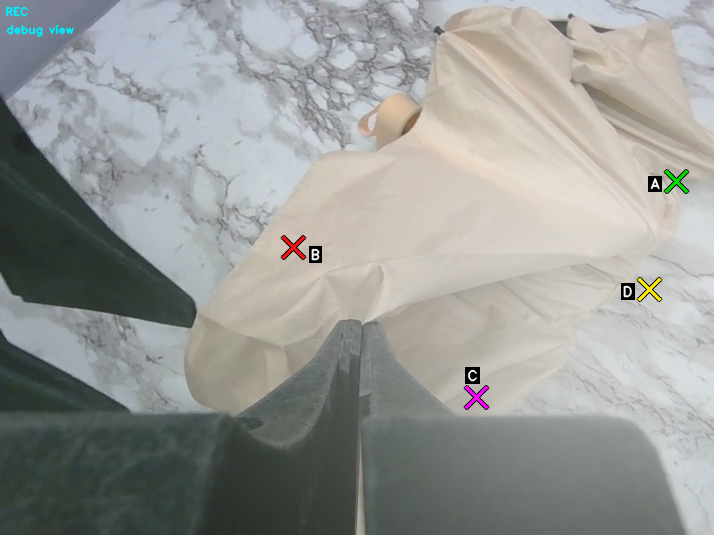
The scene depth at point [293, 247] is 18 cm.
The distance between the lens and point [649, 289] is 29 cm.
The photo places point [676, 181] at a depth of 31 cm.
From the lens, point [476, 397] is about 24 cm away.
